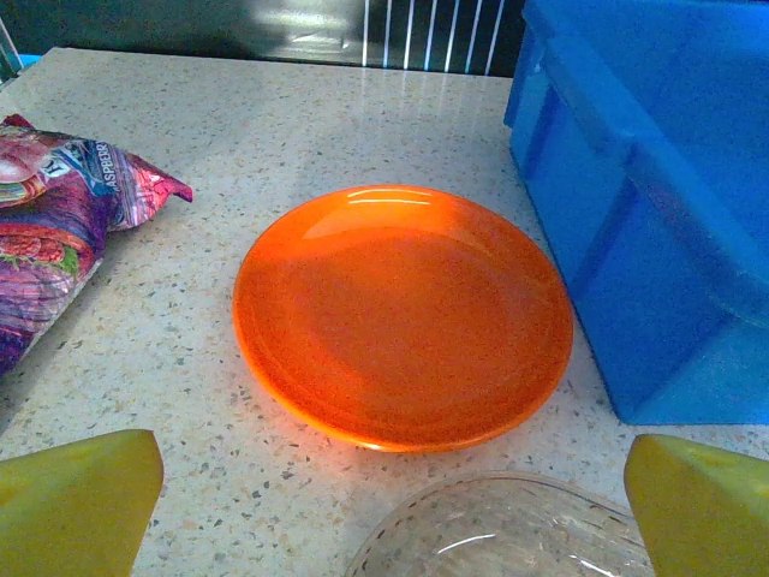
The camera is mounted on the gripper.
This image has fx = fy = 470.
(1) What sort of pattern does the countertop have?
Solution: Small tan and grey speckles
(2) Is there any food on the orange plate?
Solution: No, the orange plate is empty.
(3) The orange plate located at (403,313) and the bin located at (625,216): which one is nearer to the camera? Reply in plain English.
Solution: Pretty sure it's the bin.
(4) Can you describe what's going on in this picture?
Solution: A shiny orange plate sits in the middle of a pale counter, with a blue plastic bin to its right and a colourful purple and pink packet to its left. Part of a clear dish shows at the bottom, between two yellowish gripper fingers. The background behind the counter is dark.
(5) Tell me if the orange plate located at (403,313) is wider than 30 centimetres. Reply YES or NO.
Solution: NO
